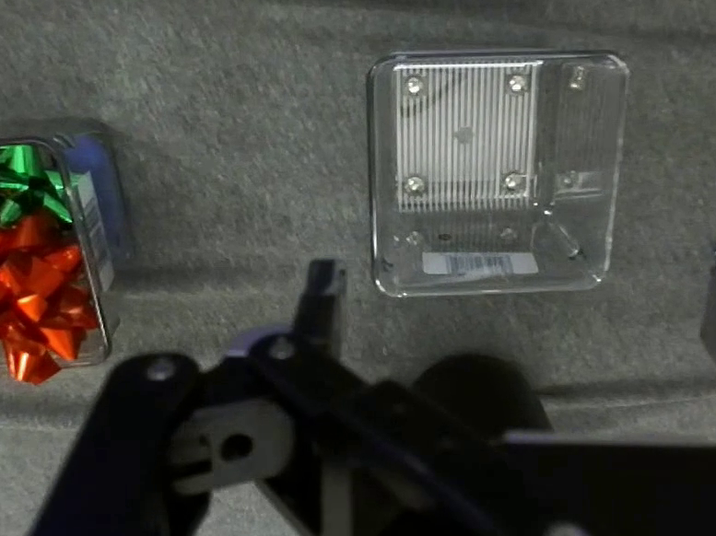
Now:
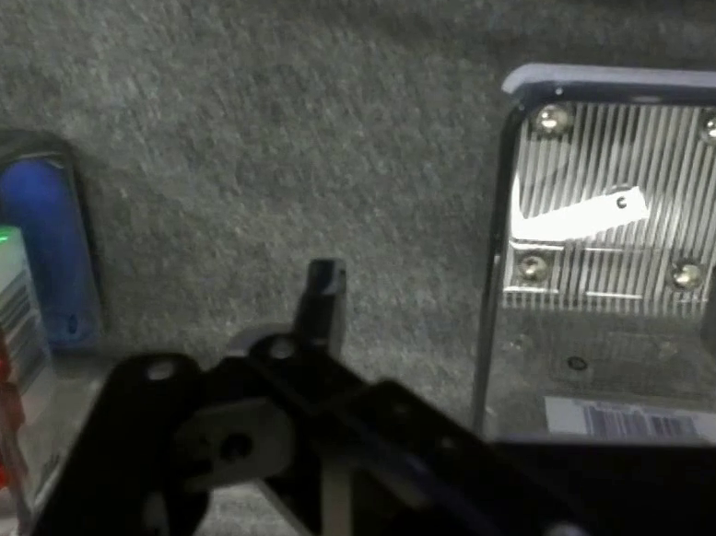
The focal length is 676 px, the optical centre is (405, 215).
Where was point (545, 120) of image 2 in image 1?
[411, 87]
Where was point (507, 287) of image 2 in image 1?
[400, 200]
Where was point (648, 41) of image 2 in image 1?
[465, 34]
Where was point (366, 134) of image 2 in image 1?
[299, 104]
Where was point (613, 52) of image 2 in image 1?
[445, 41]
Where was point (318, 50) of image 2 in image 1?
[263, 53]
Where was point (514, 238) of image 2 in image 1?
[400, 166]
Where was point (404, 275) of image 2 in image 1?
[332, 198]
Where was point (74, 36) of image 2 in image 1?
[106, 55]
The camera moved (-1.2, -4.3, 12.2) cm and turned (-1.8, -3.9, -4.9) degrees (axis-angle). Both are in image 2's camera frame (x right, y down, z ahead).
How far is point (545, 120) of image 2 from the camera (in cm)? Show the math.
Same point in image 1: (411, 87)
Lens distortion: small
Corrected for the turn = (411, 87) rotated by (1.8, 3.9, 4.9) degrees = (469, 67)
Parallax in x = 469 - 545 = -76 px
Pixels from centre = 469 - 405 = 64 px
Depth = (focal length × move right - pixels from centre × move ahead) / parallax = (676 × (-1.2) - 64 × 12.2) / (-76) = (-811.2 - 780.8) / (-76) = -1592 / (-76) = 20.9 cm
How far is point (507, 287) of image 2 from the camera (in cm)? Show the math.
Same point in image 1: (400, 200)
Lens distortion: small
Corrected for the turn = (400, 200) rotated by (1.8, 3.9, 4.9) degrees = (448, 180)
Parallax in y = 180 - 287 = -107 px
Pixels from centre = 180 - 215 = -35 px
Depth = (focal length × move down - pixels from centre × move ahead) / parallax = (676 × (-4.3) - (-35) × 12.2) / (-107) = (-2906.8 - (-427)) / (-107) = -2479.8 / (-107) = 23.2 cm
